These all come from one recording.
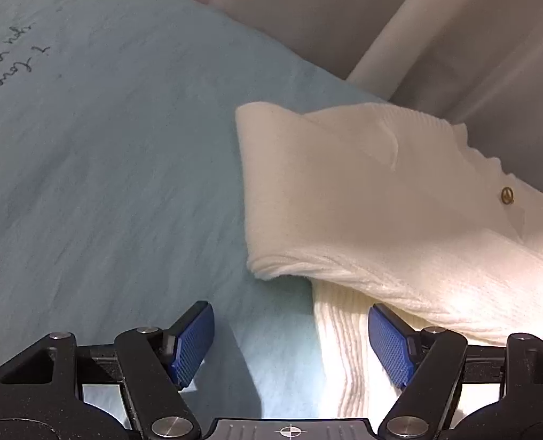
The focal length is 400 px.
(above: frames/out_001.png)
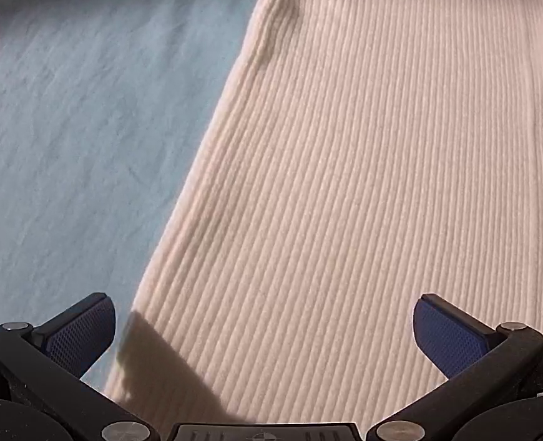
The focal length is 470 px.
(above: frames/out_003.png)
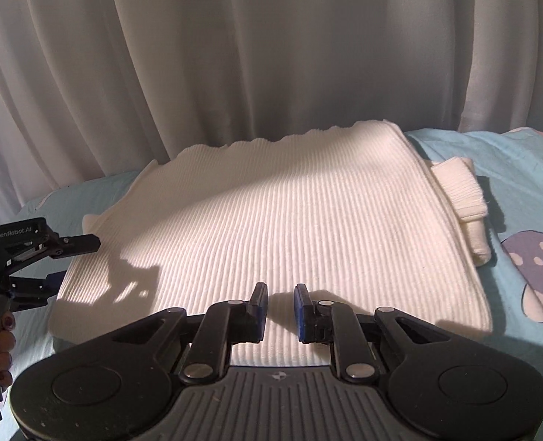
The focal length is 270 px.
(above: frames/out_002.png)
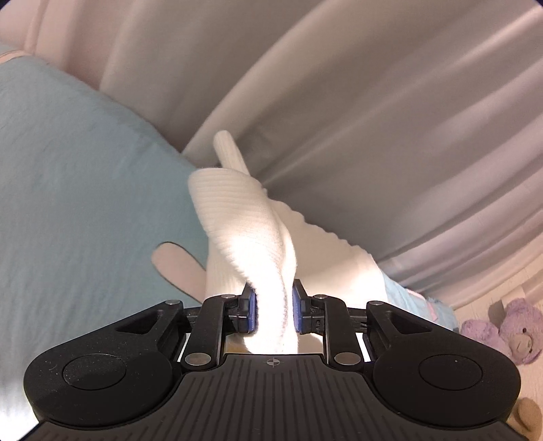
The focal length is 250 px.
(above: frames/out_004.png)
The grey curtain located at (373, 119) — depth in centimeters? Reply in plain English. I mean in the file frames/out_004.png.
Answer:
It's roughly 30.8 cm from the lens.
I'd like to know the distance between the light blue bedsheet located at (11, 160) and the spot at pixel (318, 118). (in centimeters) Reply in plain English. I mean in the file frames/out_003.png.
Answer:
My estimate is 13.7 cm.
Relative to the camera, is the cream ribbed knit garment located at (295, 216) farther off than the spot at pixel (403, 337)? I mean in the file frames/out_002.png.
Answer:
yes
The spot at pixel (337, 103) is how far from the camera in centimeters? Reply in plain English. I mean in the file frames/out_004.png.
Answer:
It's roughly 29.6 cm from the lens.
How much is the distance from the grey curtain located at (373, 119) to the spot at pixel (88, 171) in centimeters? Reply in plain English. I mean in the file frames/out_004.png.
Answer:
Roughly 35.1 cm.
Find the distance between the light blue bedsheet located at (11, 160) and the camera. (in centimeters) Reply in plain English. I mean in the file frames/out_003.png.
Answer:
The camera is 16.7 cm from the light blue bedsheet located at (11, 160).
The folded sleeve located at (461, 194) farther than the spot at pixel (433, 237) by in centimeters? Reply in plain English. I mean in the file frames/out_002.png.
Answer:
I'd say 2.6 cm.
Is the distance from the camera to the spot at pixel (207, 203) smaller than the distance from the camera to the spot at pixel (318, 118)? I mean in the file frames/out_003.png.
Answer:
yes
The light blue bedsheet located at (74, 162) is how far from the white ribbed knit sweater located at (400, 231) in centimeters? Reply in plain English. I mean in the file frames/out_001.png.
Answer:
That's roughly 16.8 cm.
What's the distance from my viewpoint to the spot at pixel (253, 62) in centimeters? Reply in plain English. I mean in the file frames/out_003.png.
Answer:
Roughly 20.3 cm from the viewpoint.
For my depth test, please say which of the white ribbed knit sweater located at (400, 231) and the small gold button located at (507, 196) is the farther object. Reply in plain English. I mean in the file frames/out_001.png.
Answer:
Farther: the small gold button
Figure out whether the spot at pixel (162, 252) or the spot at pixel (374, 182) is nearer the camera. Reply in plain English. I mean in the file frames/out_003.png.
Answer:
Going with the spot at pixel (162, 252).
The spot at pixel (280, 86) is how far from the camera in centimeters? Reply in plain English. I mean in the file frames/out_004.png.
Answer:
The spot at pixel (280, 86) sits about 25.6 cm away.
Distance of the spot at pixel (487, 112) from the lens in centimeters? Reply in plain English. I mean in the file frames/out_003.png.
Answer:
I'd estimate 23.8 cm.
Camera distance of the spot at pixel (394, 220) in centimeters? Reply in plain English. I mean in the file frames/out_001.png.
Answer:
The spot at pixel (394, 220) sits about 18.7 cm away.
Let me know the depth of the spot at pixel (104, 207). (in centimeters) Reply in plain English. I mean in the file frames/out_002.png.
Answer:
Somewhere near 35.6 cm.
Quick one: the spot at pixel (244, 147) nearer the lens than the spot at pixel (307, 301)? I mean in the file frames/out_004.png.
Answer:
no
